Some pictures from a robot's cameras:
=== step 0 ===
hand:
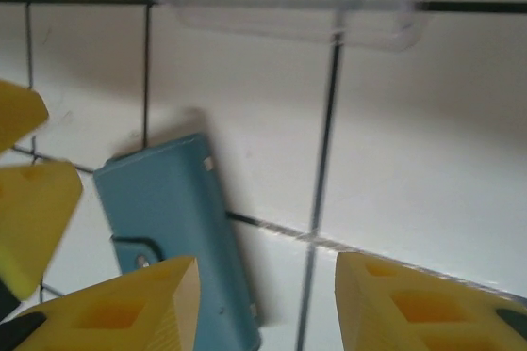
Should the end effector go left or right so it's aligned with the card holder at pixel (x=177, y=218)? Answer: left
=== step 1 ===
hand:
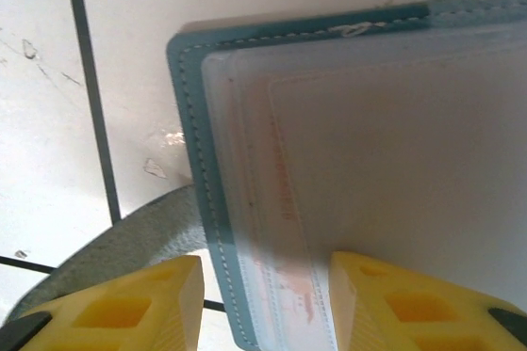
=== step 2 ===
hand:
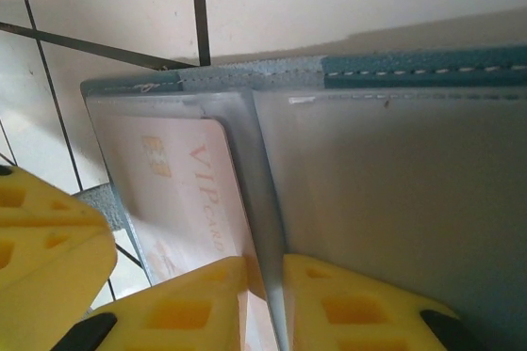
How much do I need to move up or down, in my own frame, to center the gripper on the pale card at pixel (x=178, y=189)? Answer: 12 mm up
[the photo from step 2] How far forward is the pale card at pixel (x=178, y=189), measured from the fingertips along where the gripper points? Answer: 19 mm
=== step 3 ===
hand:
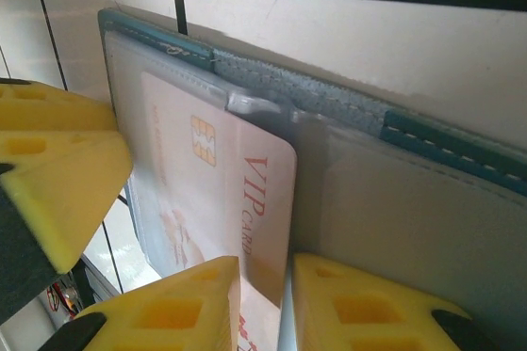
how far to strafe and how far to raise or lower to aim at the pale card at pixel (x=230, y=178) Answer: 9 mm to the left, then 22 mm up
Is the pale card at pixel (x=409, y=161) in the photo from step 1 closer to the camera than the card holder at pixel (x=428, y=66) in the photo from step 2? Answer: no
